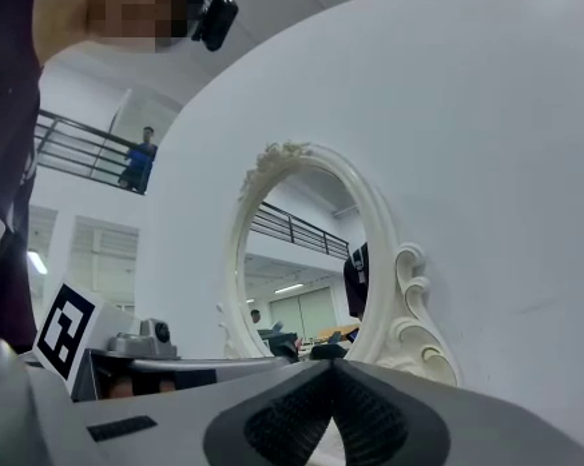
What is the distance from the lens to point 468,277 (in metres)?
0.259

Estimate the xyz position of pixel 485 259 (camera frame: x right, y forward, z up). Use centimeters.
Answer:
(32.6, 24.6, -3.6)

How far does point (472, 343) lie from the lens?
8.83 inches

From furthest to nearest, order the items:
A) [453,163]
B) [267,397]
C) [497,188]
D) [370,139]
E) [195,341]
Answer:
[195,341], [370,139], [453,163], [497,188], [267,397]

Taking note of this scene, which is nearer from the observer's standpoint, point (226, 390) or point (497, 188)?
point (226, 390)

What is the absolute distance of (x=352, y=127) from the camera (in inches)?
18.99

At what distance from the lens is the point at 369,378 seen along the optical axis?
72 mm

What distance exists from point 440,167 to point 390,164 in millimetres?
104

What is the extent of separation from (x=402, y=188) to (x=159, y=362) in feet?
1.443

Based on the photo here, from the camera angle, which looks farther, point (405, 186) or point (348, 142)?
point (348, 142)

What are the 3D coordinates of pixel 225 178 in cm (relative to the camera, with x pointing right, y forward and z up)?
(-27.9, 84.5, 22.8)

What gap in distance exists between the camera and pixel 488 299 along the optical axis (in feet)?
0.746

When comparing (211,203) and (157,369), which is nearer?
(157,369)

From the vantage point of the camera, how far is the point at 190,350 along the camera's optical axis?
2.535 ft

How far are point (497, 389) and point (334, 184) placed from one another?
548 mm

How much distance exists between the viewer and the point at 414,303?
28.7 centimetres

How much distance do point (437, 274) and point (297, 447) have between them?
350mm

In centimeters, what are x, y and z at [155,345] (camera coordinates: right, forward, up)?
(-11.5, 14.0, -8.6)

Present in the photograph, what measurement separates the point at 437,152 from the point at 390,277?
277 millimetres

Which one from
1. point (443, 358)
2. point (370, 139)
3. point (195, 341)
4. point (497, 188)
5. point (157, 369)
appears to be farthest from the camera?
point (195, 341)

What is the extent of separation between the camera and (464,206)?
0.945 feet

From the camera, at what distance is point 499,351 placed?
18.9 centimetres

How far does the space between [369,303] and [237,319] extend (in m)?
0.429
